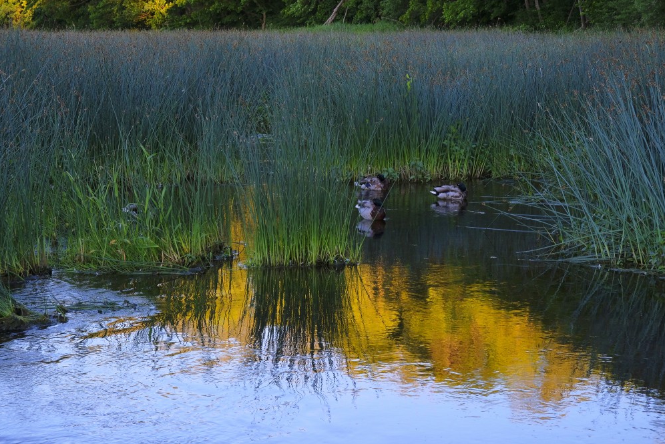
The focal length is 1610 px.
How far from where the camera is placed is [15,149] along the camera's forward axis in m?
10.0

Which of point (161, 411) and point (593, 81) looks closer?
point (161, 411)

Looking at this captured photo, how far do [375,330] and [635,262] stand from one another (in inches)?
112

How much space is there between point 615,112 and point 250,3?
206 ft

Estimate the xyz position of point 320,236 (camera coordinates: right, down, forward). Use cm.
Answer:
(-8, 10, 1077)

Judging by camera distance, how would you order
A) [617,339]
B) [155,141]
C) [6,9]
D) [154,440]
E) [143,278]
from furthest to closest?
[6,9] → [155,141] → [143,278] → [617,339] → [154,440]

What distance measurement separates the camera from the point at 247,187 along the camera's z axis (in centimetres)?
1102

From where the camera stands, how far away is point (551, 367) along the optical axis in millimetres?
7094

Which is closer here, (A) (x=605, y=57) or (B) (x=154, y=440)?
(B) (x=154, y=440)

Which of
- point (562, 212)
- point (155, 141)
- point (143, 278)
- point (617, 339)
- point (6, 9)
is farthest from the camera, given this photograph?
point (6, 9)

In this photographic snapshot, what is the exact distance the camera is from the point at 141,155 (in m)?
15.9

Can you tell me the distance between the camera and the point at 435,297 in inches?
364

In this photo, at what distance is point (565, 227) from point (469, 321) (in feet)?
12.6

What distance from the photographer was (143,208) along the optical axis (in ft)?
35.4

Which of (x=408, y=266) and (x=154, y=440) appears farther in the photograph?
(x=408, y=266)

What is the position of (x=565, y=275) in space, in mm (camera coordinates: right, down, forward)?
(1486, 341, 10305)

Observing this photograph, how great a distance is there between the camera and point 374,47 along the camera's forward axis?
25.2 meters

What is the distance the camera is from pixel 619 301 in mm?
9133

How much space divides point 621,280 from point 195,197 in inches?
114

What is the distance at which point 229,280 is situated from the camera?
33.5 ft

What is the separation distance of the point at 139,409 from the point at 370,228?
6831mm

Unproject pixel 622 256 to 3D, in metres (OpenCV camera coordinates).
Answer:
(1.94, 0.23, 10.80)

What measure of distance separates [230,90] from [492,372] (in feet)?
40.1
